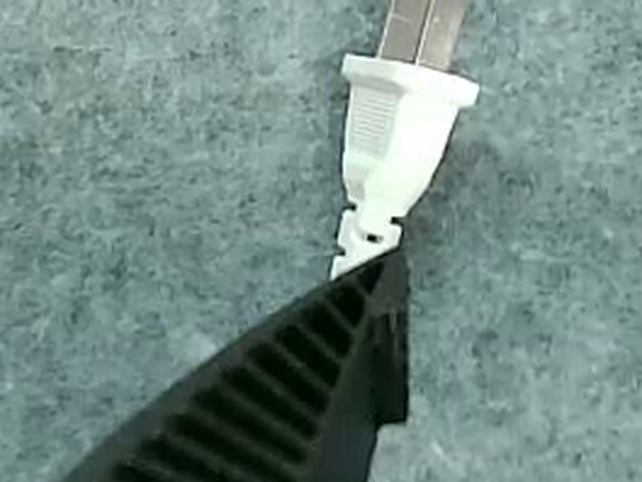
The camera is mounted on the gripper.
What is the distance between the camera and pixel (365, 271)?
Answer:
about 12.5 centimeters
What depth does the camera see pixel (49, 191) at?
Answer:
about 19.5 centimeters
Can you tell if pixel (76, 227) is more than 10 centimeters away from the camera? Yes or no?
Answer:
yes
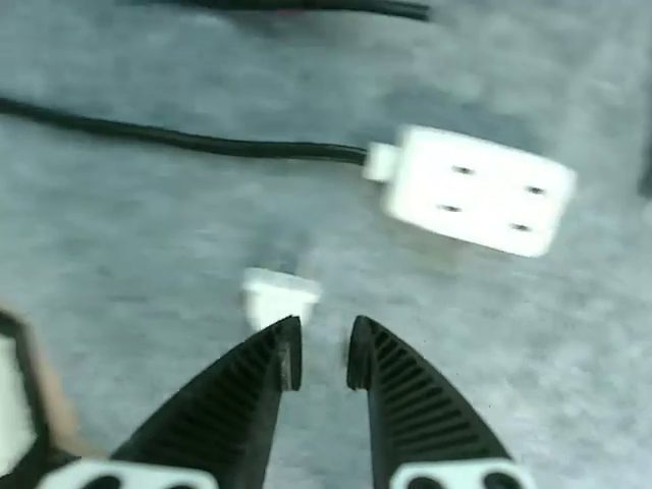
What is the distance between the camera and pixel (339, 221)?
Answer:
about 15.9 centimeters
What depth does the camera see pixel (508, 374) at?
Answer:
about 17.5 centimeters
Can you tell if pixel (478, 203) is more than 22 centimeters away from the camera? Yes or no?
Answer:
no
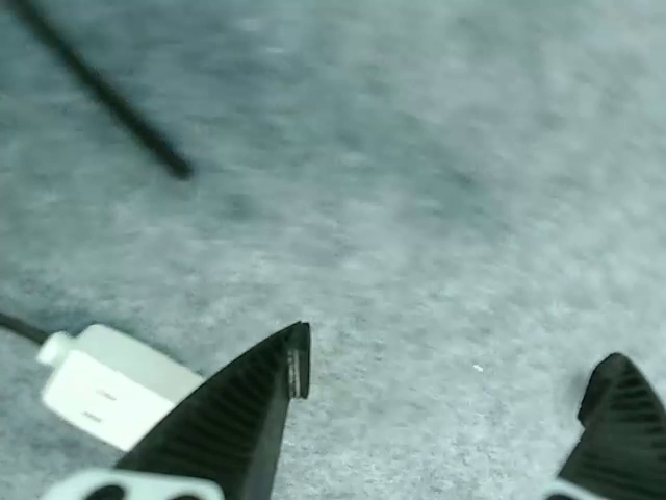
What is the distance between the camera and pixel (261, 424)?
Answer:
about 9.1 centimeters
What depth does the camera see pixel (158, 22) at?
Answer:
about 11.6 centimeters
Can you tell if pixel (127, 186) is more than 20 centimeters away from the camera? Yes or no?
Answer:
no
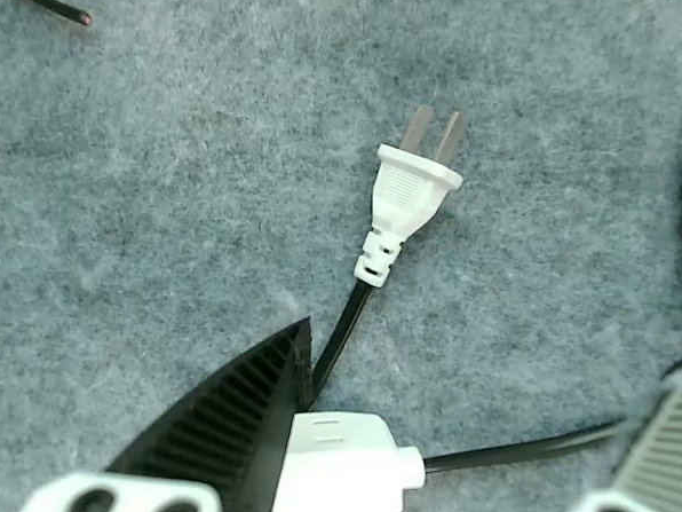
What is the distance between the camera and pixel (68, 134)?
Answer:
about 16.2 centimeters
What depth does the camera see pixel (332, 380) at?
Answer:
about 15.5 centimeters
Can you tell if pixel (588, 203) is more than 30 centimeters away from the camera? Yes or no?
Answer:
no
